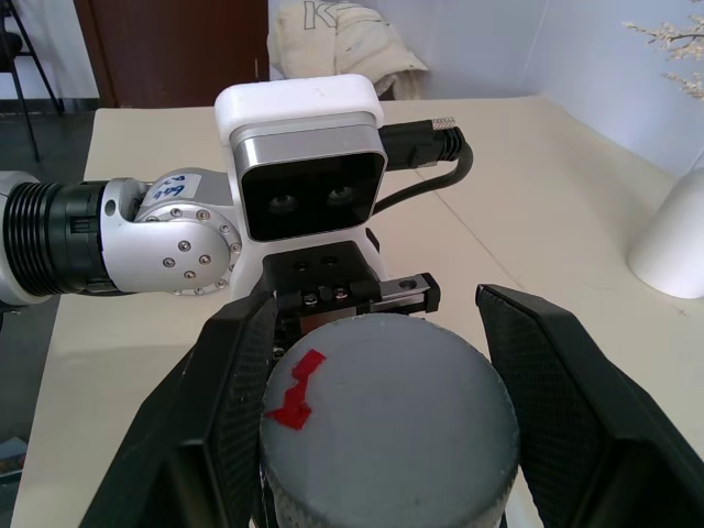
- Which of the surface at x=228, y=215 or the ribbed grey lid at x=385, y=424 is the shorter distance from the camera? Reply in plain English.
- Comparing the surface at x=228, y=215 and the ribbed grey lid at x=385, y=424, the smaller distance from the camera belongs to the ribbed grey lid at x=385, y=424.
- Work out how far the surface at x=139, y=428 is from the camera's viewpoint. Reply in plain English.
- The depth of the surface at x=139, y=428 is 61 mm.
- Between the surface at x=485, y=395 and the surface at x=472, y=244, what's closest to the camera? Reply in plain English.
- The nearer to the camera, of the surface at x=485, y=395 and the surface at x=472, y=244, is the surface at x=485, y=395.
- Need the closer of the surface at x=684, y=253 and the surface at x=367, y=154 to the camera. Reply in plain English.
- Of the surface at x=684, y=253 and the surface at x=367, y=154, the camera is closer to the surface at x=367, y=154.
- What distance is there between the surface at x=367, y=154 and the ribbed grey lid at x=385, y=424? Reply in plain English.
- Straight-line distance, the surface at x=367, y=154 to the ribbed grey lid at x=385, y=424: 73 mm.
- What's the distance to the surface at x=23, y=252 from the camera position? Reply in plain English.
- From where the picture was taken, the surface at x=23, y=252 is about 196 mm away.
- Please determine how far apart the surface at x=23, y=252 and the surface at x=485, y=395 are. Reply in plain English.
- The Euclidean distance from the surface at x=23, y=252 to the surface at x=485, y=395 measures 209 mm.
